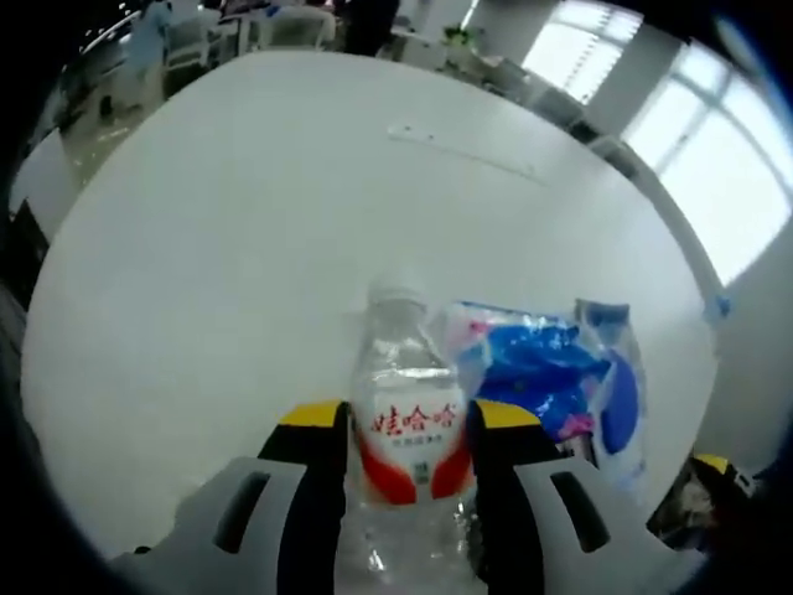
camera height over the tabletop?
15.1 centimetres.
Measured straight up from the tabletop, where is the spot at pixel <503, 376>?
2.1 centimetres.
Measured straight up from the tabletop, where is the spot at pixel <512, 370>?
2.4 centimetres.
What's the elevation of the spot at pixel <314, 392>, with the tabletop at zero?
0.0 centimetres.
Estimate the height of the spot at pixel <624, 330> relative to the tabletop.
1.8 centimetres.
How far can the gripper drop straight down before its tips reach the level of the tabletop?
2.3 centimetres.
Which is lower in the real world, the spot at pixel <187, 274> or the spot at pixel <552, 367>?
The spot at pixel <187, 274>.
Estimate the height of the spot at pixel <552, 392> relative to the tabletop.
1.6 centimetres.
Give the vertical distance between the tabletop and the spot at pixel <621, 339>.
1.5 centimetres.
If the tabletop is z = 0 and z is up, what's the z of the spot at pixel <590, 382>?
2.4 centimetres.
